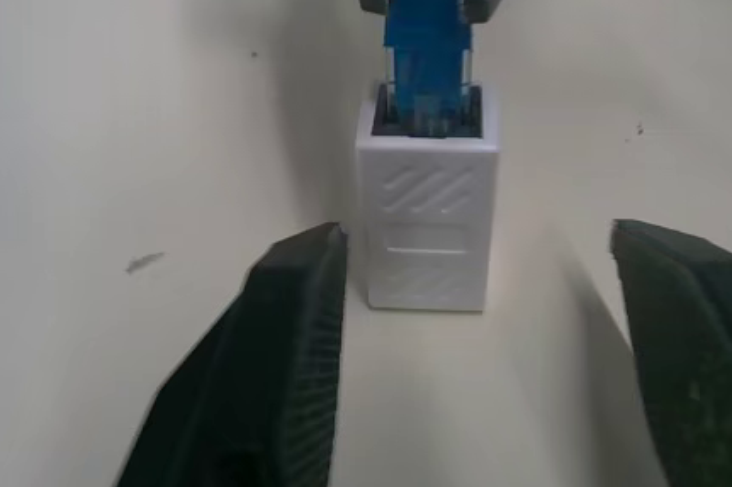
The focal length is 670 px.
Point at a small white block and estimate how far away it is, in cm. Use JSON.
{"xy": [425, 187], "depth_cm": 10.0}
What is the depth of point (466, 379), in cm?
10.4
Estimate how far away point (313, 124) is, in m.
0.145
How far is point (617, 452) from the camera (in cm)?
9.6
